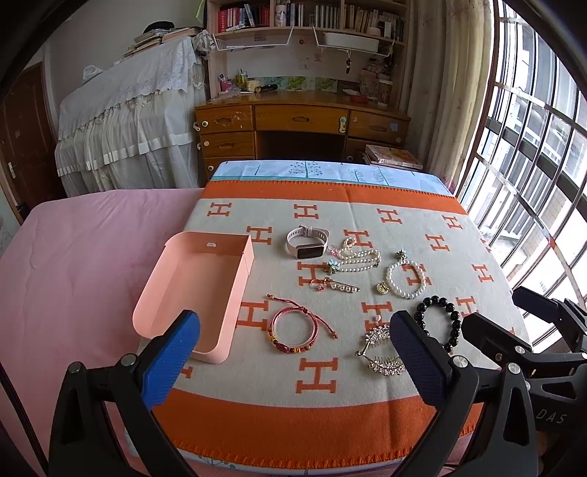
(1) the depth at the surface at [325, 113] (centimetres)?
Solution: 99.9
(2) What's the camera's distance to the surface at [328, 383] (centimetres)?
Solution: 22.6
(3) closer to camera: the surface at [157, 326] or the surface at [392, 113]?
Solution: surface at [157, 326]
